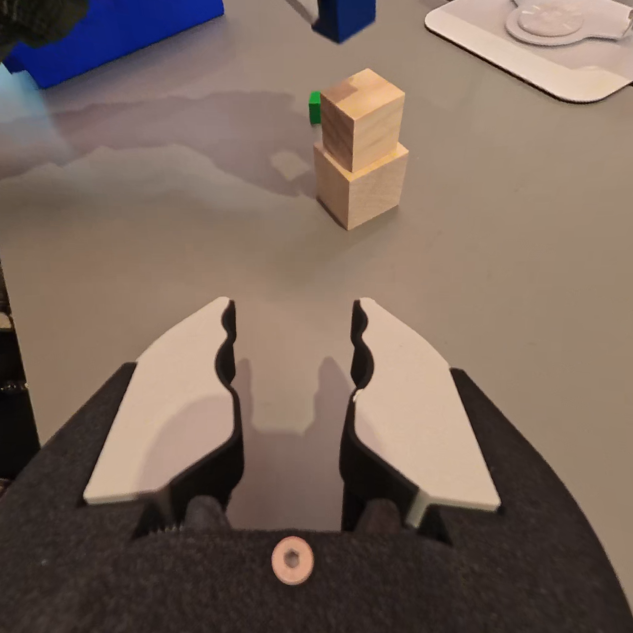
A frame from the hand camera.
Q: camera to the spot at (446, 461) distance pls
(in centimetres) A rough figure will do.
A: Estimated at 7 cm.
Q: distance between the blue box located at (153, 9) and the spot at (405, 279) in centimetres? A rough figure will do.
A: They're about 48 cm apart.
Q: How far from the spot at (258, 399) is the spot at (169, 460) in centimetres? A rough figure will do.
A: 16 cm or so.
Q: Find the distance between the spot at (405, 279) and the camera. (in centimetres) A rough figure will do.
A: The depth is 26 cm.
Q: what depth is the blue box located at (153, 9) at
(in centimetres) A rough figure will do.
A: The blue box located at (153, 9) sits about 42 cm away.
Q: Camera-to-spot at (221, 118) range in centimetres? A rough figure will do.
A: Approximately 37 cm.
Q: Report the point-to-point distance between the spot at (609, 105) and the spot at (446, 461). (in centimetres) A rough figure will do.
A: 42 cm
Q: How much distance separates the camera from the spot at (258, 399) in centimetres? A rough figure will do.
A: Somewhere near 22 cm.
